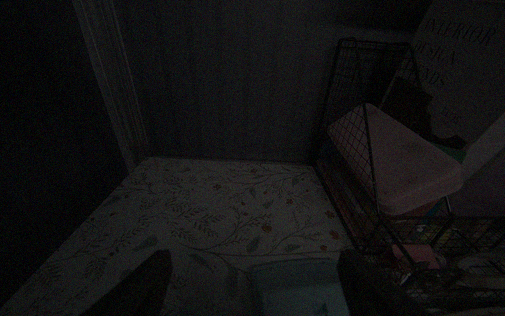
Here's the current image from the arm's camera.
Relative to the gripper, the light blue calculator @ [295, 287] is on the right.
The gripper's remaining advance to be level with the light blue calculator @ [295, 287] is 0.045 metres.
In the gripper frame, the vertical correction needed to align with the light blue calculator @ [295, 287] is 0.107 metres down.
